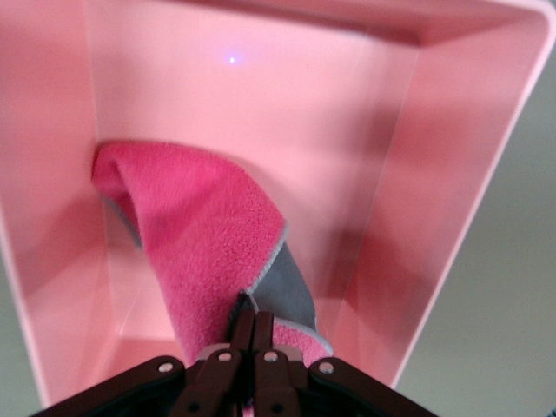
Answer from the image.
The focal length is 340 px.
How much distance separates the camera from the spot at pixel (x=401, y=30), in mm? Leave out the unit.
217
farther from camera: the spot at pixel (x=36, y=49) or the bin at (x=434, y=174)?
bin at (x=434, y=174)
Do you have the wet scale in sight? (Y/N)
N.
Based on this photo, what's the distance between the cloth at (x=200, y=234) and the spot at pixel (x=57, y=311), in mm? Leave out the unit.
114
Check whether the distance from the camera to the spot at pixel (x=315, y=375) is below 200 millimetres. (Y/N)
Y.
